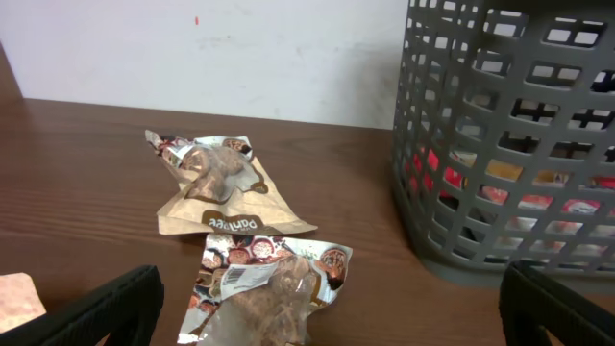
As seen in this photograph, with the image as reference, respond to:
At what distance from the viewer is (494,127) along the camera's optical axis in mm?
204

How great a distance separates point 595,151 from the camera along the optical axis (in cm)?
20.0

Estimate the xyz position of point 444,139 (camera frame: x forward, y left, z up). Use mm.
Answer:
(252, -110, 27)

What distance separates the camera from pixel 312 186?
1.419ft

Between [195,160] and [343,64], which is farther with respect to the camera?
[343,64]

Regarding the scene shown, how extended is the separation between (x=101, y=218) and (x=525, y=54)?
1.342ft

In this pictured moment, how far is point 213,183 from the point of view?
0.36 metres

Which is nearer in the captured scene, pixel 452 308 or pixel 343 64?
pixel 452 308

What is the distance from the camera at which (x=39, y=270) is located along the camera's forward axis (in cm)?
28.1

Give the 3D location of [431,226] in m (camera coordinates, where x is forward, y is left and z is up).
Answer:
(0.288, -0.114, -0.049)

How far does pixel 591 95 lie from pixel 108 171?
1.645 feet

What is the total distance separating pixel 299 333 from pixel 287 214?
178 mm

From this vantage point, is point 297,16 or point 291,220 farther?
point 297,16

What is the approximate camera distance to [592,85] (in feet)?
0.57

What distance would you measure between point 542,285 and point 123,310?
100 mm

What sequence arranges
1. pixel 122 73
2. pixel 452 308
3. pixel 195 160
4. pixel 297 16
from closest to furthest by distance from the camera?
pixel 452 308
pixel 195 160
pixel 297 16
pixel 122 73

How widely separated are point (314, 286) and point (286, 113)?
1.414 feet

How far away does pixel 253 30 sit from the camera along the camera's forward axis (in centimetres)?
53.6

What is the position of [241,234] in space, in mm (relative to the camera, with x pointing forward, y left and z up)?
(304, 66, -60)

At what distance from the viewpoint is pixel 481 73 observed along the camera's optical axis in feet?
0.65

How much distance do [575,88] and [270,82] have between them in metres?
0.48

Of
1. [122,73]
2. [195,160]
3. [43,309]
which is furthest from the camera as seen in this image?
[122,73]

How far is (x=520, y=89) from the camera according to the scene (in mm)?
185
